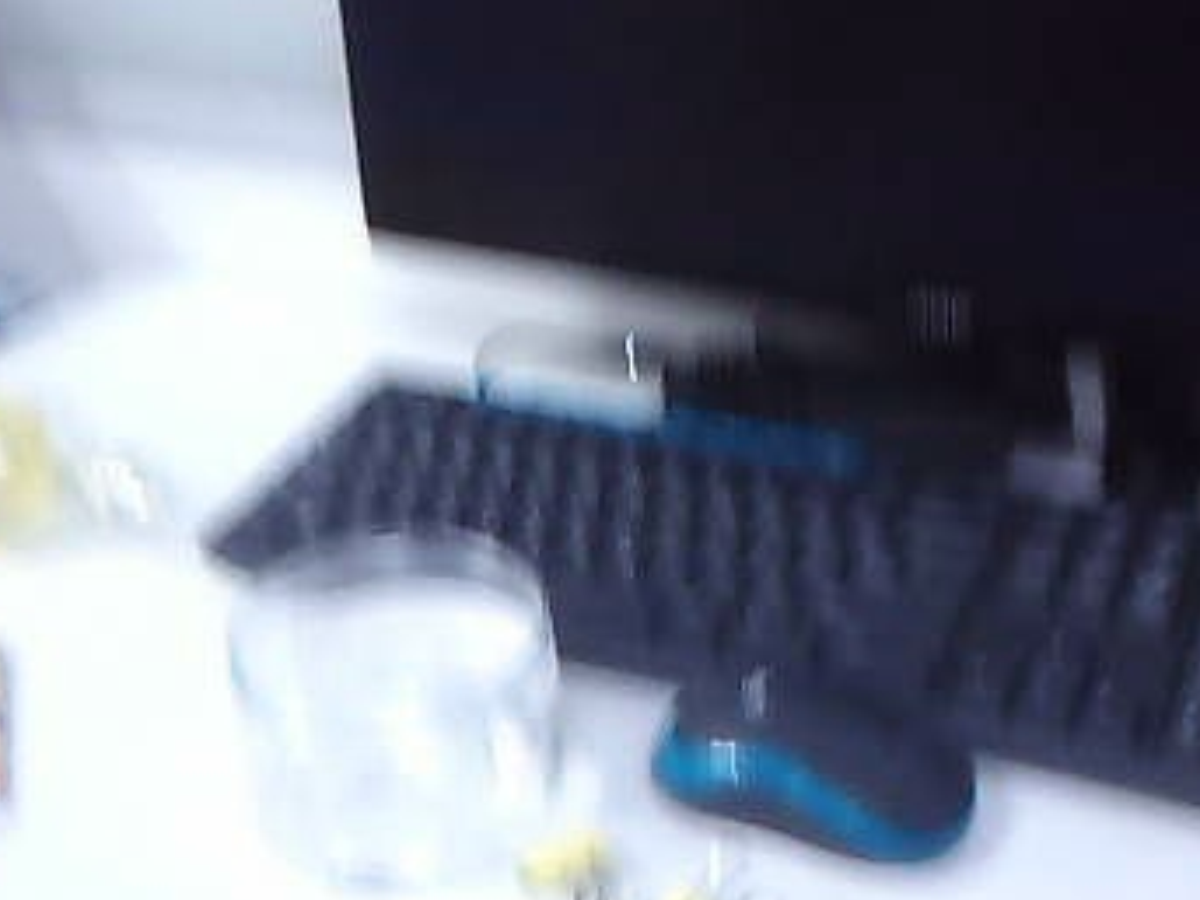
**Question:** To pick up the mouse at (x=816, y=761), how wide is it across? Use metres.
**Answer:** 0.048m.

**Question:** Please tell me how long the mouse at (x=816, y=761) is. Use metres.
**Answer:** 0.091m.

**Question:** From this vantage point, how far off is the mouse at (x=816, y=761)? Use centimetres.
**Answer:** 46.2cm.

